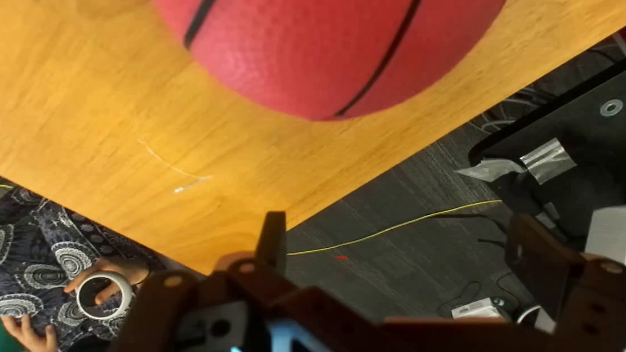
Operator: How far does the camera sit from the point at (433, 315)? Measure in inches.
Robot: Roughly 90.5 inches
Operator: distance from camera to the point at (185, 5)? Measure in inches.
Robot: Roughly 4.0 inches
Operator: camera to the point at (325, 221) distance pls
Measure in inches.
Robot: Roughly 69.1 inches
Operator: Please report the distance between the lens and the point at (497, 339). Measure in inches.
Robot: Roughly 3.6 inches
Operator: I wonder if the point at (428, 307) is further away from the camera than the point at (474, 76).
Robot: Yes
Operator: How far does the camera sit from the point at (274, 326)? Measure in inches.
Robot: Roughly 3.7 inches
